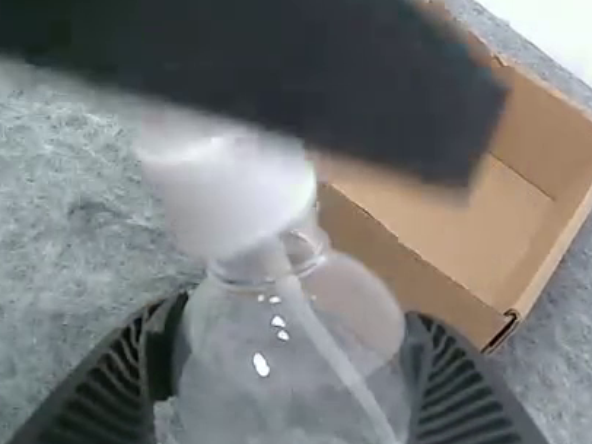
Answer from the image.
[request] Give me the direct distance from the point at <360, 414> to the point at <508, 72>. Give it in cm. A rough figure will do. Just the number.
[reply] 26
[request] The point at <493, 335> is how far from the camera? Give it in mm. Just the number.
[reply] 221
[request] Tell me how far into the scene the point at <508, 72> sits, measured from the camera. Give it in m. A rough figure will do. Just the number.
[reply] 0.33
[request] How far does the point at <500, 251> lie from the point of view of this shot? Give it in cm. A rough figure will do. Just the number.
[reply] 31
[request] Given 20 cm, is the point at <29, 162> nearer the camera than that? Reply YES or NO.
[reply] NO
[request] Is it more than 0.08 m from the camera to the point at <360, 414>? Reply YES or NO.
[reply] YES
